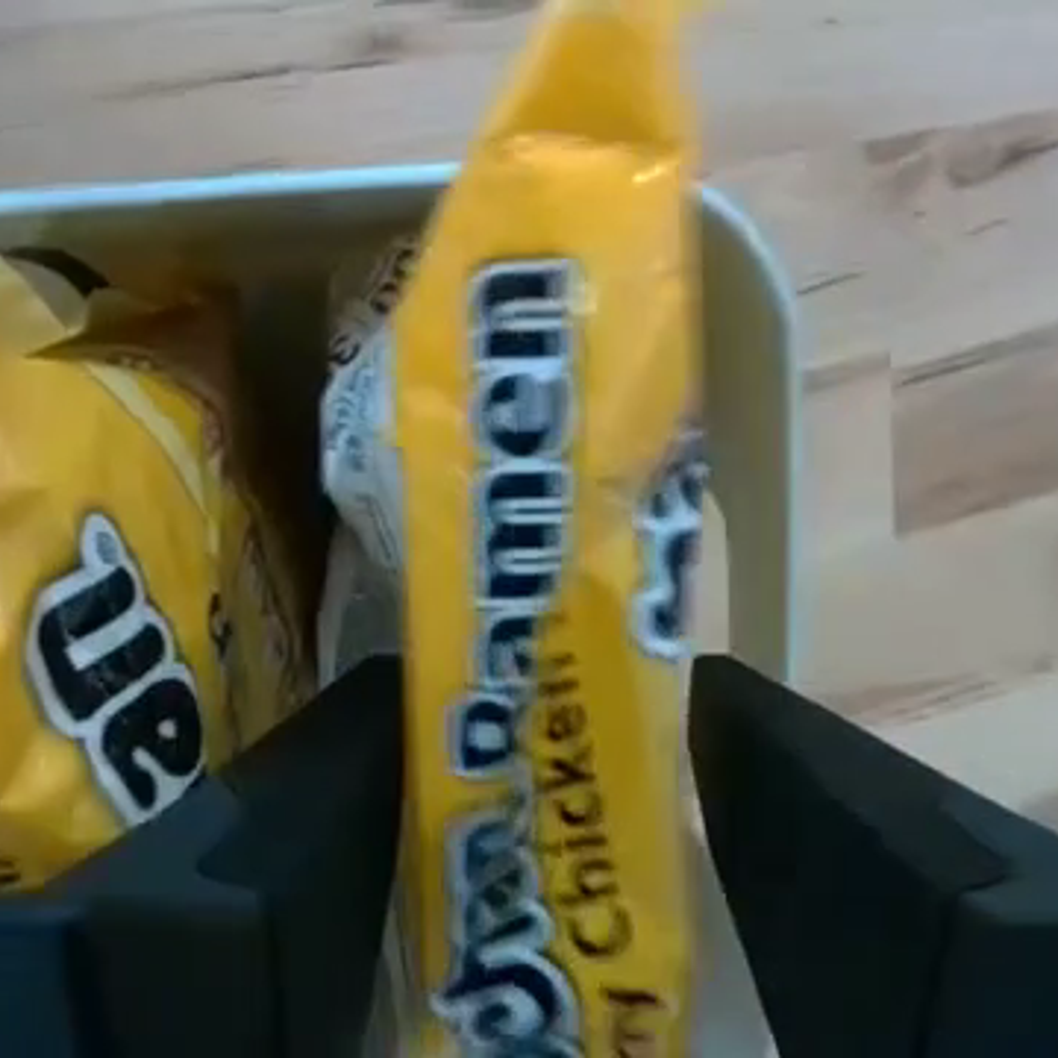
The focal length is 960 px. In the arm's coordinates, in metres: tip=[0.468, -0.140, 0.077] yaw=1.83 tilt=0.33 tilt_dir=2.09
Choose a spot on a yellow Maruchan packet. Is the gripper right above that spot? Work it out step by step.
Yellow Maruchan packet: at (551, 504)
Going straight down, the gripper lands at: (561, 703)
Error right in the picture ≈ -0.013 m
Error up in the picture ≈ 0.030 m
Picture right, in the arm's axes = (cos(yaw), sin(yaw)) = (cos(1.83), sin(1.83)) = (-0.256, 0.967)
Picture up, in the arm's axes = (-sin(yaw), cos(yaw)) = (-0.967, -0.256)
Move = error right · picture right + error up · picture up = -0.013 · (-0.256, 0.967) + 0.030 · (-0.967, -0.256) = (-0.026, -0.020) m
New position = tip + move = (0.468, -0.140) + (-0.026, -0.020) = (0.442, -0.160) m
Length of the move = √((-0.026)² + (-0.020)²) = 0.033 m
Lined up (within 0.02 m)? 0.033 ≥ 0.02, so no
